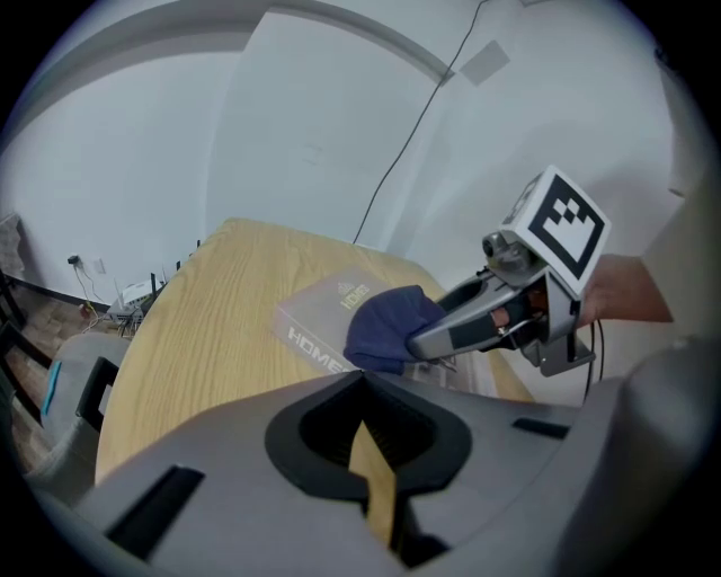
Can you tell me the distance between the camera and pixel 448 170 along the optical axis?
1.705 feet

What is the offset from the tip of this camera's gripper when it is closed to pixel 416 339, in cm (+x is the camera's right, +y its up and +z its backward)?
(3.9, 1.0, -2.5)

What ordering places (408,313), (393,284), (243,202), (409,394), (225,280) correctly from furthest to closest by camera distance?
(243,202) > (393,284) > (225,280) > (408,313) > (409,394)

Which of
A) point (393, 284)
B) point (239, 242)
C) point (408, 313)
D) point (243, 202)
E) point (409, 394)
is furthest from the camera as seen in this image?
point (243, 202)

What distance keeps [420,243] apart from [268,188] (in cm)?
58.7

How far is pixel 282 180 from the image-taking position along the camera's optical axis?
0.469m

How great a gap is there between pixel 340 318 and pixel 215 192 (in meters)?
0.625

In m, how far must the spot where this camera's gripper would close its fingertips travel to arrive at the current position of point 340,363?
0.038

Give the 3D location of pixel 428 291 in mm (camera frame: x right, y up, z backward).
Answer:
(187, -8, -445)

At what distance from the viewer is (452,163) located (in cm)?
50.5

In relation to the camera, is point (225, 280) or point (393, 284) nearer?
point (225, 280)

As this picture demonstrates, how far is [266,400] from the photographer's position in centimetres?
6.1

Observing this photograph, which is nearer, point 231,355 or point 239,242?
point 231,355

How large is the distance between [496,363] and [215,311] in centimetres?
48.0

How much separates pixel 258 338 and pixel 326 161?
1.847 feet

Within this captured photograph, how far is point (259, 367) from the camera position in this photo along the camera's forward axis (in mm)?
131

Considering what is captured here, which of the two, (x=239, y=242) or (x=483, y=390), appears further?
(x=239, y=242)

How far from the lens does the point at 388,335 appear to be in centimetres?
13.9

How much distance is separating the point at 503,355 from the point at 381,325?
0.399 m

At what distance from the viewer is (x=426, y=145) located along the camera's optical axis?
49.9 cm

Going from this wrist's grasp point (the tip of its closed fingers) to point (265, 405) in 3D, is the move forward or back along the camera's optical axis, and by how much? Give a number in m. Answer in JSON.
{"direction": "back", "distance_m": 0.053}

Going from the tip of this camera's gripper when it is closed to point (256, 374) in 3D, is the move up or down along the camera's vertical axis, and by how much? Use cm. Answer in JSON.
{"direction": "down", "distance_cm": 2.2}

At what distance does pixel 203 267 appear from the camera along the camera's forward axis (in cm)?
19.2

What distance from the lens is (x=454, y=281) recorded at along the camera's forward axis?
50.1 centimetres

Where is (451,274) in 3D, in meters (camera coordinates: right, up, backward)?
(0.296, 0.045, -0.514)

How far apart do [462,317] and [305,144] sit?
0.614 metres

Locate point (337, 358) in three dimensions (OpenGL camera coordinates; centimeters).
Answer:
(-1.9, -6.0, -13.6)
